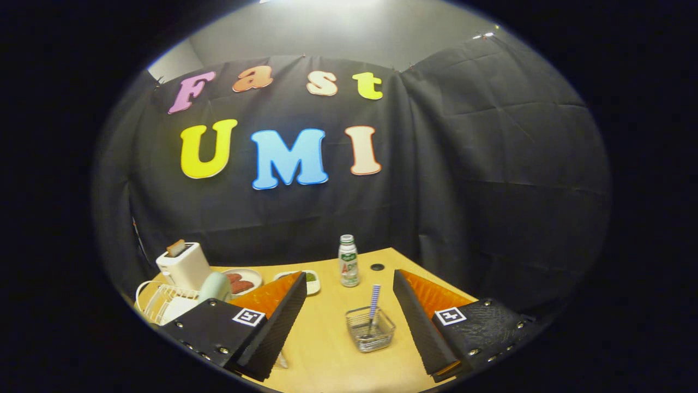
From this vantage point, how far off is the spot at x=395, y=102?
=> 95.8cm
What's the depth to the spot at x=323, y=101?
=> 79.3cm
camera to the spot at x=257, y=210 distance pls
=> 70.4cm
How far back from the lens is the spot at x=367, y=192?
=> 91.8cm
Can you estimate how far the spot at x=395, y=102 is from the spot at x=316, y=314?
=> 128.4cm
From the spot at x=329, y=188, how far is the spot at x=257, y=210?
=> 36.0cm
